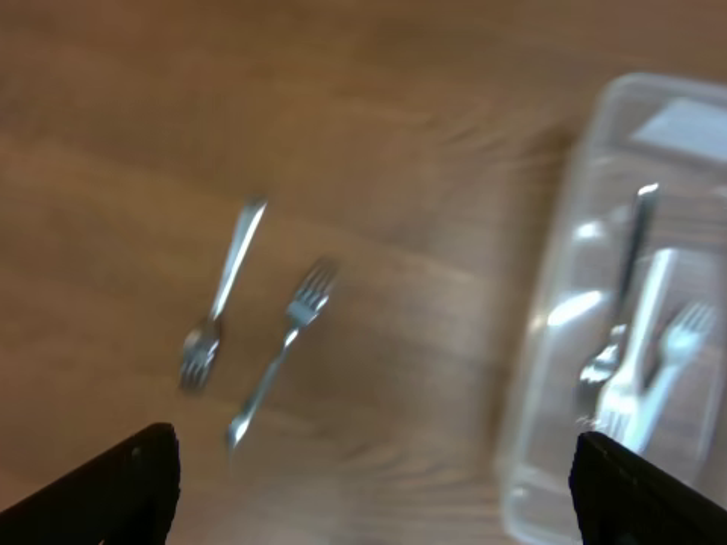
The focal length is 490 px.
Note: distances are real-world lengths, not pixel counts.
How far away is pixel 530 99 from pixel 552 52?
47 millimetres

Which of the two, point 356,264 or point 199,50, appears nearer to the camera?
point 356,264

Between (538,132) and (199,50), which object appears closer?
(538,132)

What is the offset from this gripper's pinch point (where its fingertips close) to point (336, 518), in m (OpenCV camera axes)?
(-0.024, 0.168, 0.307)

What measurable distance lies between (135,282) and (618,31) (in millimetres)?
478

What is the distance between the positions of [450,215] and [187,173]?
235 millimetres

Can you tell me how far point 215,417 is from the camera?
1.370 ft

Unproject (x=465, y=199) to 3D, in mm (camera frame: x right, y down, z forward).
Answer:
(88, -63, 420)

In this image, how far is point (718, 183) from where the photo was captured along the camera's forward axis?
404 mm

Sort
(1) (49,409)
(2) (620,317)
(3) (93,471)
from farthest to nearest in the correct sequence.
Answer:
1. (1) (49,409)
2. (2) (620,317)
3. (3) (93,471)

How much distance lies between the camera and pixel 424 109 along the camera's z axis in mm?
430

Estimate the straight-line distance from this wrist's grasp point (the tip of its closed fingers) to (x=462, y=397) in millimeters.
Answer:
327

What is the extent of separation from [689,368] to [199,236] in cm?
42.8

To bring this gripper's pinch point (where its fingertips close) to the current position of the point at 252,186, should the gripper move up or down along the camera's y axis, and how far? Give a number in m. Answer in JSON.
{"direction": "up", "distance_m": 0.109}

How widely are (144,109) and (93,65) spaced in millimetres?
67

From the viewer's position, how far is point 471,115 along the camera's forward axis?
42.7 centimetres

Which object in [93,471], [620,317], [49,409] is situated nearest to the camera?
[93,471]

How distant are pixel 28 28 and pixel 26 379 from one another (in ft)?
1.06

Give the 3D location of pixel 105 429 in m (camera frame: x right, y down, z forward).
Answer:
(-0.220, 0.134, 0.424)

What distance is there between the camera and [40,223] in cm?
44.5

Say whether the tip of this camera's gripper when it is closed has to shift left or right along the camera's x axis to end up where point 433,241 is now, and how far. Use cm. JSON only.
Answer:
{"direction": "right", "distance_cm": 5.8}

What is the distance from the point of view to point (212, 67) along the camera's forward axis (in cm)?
44.8

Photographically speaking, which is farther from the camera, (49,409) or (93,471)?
(49,409)

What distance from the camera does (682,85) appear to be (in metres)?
0.32

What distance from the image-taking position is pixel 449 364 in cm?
40.8

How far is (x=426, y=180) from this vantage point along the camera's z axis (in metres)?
0.42

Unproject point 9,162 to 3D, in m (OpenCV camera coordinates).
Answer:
(-0.321, -0.100, 0.453)
